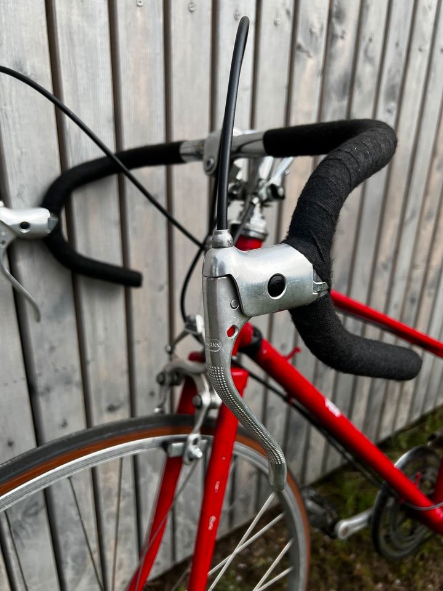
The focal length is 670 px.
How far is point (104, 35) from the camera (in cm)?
55.3
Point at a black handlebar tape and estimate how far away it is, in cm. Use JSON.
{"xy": [319, 234], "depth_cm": 37.6}
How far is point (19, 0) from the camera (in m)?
0.512
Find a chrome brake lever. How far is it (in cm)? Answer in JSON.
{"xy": [243, 302], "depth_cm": 37.2}
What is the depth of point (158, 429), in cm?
52.0
